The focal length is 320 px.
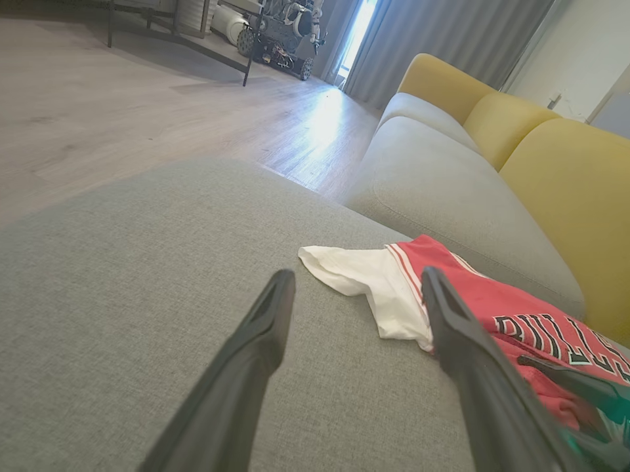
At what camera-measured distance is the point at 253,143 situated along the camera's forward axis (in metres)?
1.469

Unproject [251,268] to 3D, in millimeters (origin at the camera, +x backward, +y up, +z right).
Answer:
(-280, -28, -53)

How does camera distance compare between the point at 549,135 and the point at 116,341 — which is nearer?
the point at 116,341

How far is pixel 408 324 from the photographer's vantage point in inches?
10.49

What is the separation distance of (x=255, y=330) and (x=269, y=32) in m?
3.386

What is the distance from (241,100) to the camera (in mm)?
1889

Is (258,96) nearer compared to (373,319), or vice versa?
(373,319)

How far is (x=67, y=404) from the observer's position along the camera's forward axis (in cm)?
16.5

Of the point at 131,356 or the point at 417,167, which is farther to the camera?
the point at 417,167

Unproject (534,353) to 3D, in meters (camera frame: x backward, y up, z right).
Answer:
(-0.252, -0.102, 0.191)

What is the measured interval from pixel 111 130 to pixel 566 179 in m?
1.496

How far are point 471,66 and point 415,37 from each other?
0.639 meters

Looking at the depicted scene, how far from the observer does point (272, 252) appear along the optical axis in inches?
12.07

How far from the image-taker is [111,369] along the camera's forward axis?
0.184 metres

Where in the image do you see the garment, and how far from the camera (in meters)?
(500, 309), 0.295 meters

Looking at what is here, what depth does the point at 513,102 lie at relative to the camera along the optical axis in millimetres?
1745

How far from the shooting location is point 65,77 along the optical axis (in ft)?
4.332

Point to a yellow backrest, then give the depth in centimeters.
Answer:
(624, 216), 66.3 centimeters

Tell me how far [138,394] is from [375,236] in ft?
0.990
